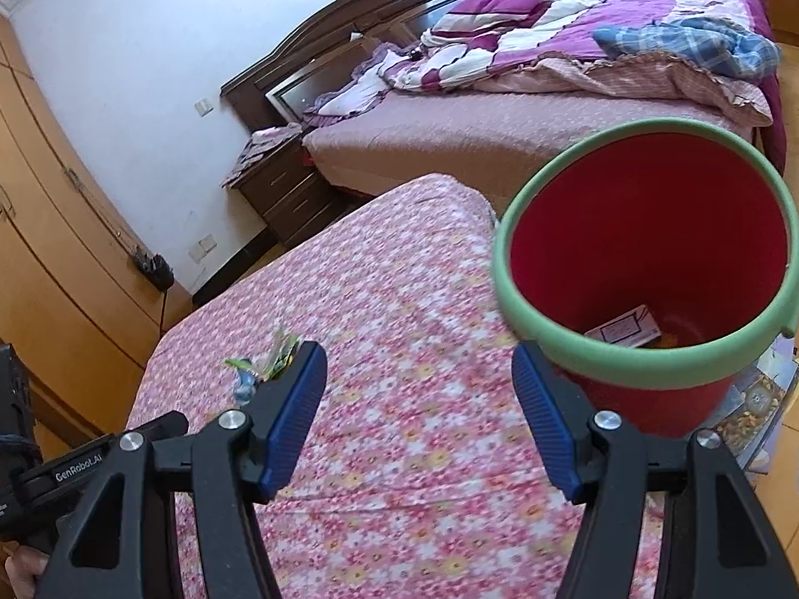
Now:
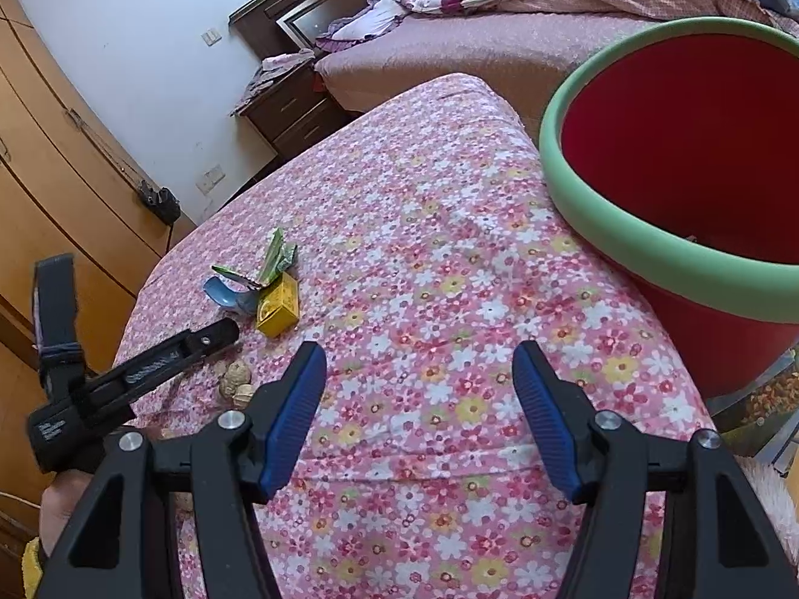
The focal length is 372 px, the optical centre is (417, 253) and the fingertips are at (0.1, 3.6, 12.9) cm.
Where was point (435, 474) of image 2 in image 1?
[415, 502]
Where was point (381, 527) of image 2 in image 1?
[378, 542]
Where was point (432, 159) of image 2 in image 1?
[410, 263]
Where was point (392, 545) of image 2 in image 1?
[386, 553]
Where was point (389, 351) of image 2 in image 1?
[380, 419]
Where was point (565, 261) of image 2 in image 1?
[504, 353]
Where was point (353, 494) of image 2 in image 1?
[357, 520]
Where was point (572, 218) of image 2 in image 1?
[513, 325]
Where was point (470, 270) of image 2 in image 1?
[438, 360]
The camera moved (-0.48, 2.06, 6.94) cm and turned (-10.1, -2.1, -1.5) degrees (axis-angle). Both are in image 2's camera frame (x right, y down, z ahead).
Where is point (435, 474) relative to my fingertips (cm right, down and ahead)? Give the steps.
In image 1: (415, 502)
Lens distortion: too large to triangulate
Depth ≈ 12.6 cm
Right of the camera ≈ 0.7 cm
Down from the camera ≈ 8.6 cm
Offset = (right, down, depth) − fingertips = (0.7, 8.6, 12.6) − (0.1, 3.6, 12.9) = (0.6, 5.0, -0.3) cm
Between the fingers? no
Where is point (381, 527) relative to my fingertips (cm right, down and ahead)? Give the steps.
In image 1: (378, 542)
Lens distortion: too large to triangulate
Depth ≈ 12.0 cm
Right of the camera ≈ -1.5 cm
Down from the camera ≈ 11.1 cm
Offset = (right, down, depth) − fingertips = (-1.5, 11.1, 12.0) − (0.1, 3.6, 12.9) = (-1.6, 7.5, -0.9) cm
Between the fingers? no
